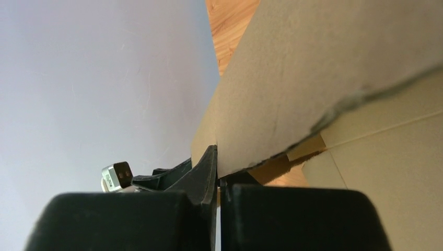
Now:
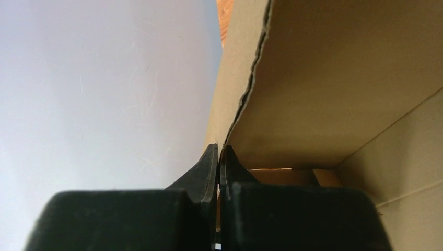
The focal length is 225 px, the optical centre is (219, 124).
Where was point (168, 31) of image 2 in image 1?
[157, 30]
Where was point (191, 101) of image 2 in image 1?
[187, 99]
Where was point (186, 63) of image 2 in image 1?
[178, 61]
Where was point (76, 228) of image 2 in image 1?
on the gripper
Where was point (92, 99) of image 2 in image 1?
[86, 106]
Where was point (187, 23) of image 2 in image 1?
[176, 20]
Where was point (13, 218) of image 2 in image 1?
[20, 231]
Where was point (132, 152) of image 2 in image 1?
[132, 155]
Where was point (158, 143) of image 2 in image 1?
[157, 143]
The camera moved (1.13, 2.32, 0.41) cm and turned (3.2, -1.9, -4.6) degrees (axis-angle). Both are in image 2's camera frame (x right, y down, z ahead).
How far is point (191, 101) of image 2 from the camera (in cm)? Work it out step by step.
Same point in image 1: (187, 99)
Lens distortion: small
Without the rotation = (187, 99) rotated by (-3.2, 1.9, 4.6) degrees = (196, 110)
Shift in y = 110 - 101 = 9 px, too small to triangulate
Depth ~ 61.4 cm
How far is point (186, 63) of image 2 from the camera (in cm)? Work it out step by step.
Same point in image 1: (178, 61)
Lens distortion: small
Without the rotation = (178, 61) rotated by (-3.2, 1.9, 4.6) degrees = (191, 72)
Shift in y = 72 - 63 = 9 px, too small to triangulate
Depth ~ 59.5 cm
